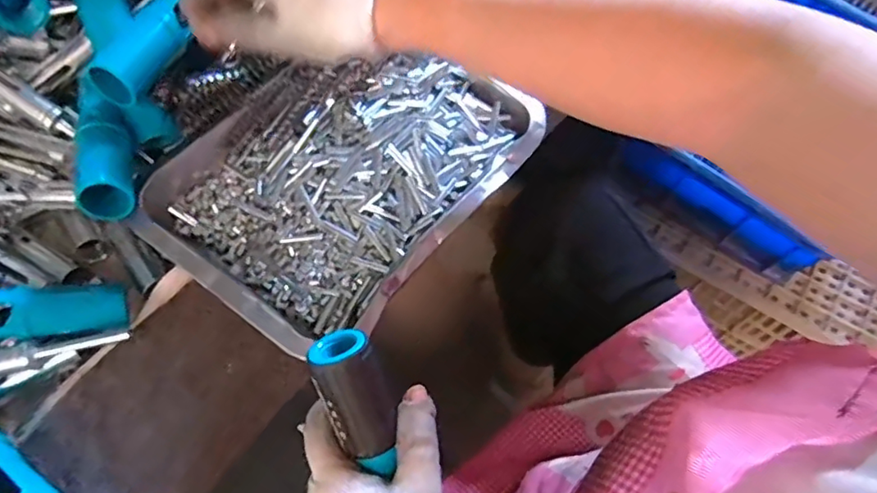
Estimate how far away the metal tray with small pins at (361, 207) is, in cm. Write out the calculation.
Edges: (439, 58), (217, 298)
Physical size ~ 22.3 cm
Size in pixels = sqrt((439 - 217)**2 + (298 - 58)**2) = 327 px
Focal length ~ 560 px
Depth = focal length * physical size / size in pixels = 560 * 22.3 / 327 = 38.2 cm
